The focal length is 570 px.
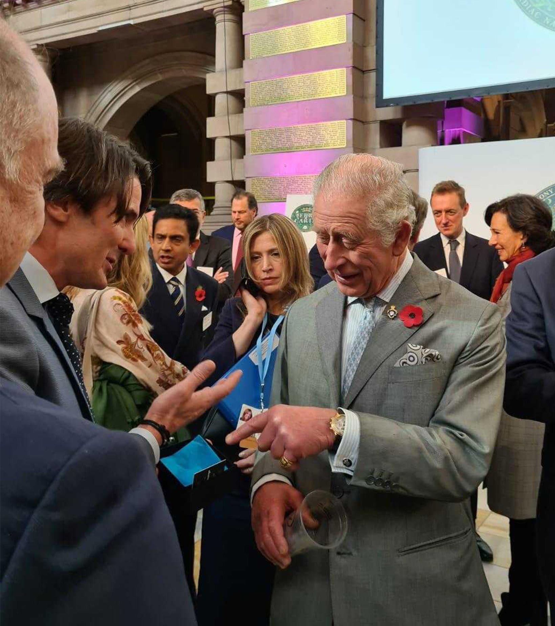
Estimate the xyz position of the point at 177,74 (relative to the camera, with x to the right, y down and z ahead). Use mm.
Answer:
(-1760, -4196, 10086)

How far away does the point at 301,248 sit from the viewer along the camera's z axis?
2578 mm

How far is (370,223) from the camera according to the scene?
53.0 inches

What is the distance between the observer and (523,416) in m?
1.50

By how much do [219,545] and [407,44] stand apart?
6.53m

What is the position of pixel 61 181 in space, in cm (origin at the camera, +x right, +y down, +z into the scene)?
(-47, -29, 125)

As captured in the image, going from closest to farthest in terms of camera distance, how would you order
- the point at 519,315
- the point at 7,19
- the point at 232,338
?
the point at 7,19, the point at 519,315, the point at 232,338

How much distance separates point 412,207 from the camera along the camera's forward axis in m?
1.43

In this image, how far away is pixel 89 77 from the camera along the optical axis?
35.6ft

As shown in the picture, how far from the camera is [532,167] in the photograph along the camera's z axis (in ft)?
17.9

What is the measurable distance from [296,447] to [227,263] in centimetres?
407

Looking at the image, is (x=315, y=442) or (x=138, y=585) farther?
(x=315, y=442)

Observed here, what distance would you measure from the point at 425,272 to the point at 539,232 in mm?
1666

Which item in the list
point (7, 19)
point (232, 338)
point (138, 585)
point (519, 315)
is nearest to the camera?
point (138, 585)

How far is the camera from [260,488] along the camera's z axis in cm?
139

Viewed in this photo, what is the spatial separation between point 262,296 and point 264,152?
593cm

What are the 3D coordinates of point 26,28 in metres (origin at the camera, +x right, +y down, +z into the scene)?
(-4.52, -5.12, 10.31)

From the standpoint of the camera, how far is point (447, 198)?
446 cm

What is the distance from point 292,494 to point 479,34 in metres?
6.49

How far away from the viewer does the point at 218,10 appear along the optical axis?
27.8 feet

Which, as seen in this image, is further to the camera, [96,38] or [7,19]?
[96,38]

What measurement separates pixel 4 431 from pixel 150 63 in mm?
10973

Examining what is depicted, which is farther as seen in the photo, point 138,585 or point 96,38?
point 96,38
